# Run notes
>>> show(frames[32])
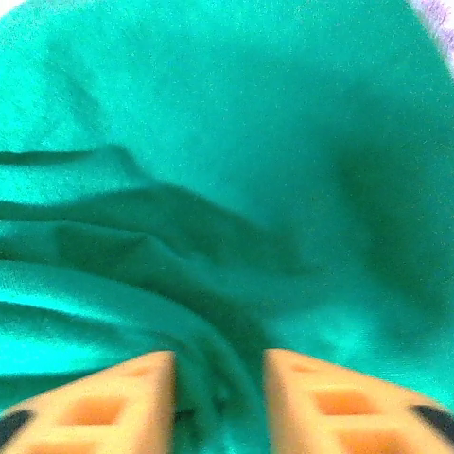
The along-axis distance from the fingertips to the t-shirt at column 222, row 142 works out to 6 cm.
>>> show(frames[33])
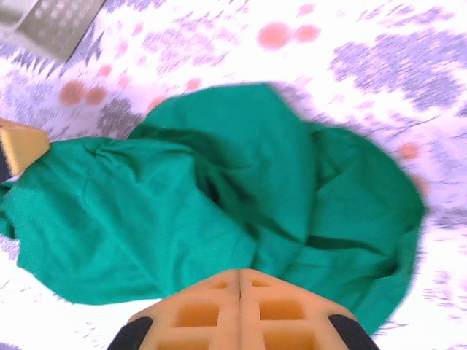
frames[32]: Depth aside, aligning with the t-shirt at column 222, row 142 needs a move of 0 cm right and 4 cm up.
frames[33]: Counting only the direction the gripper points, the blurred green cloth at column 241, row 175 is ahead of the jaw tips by 20 cm.
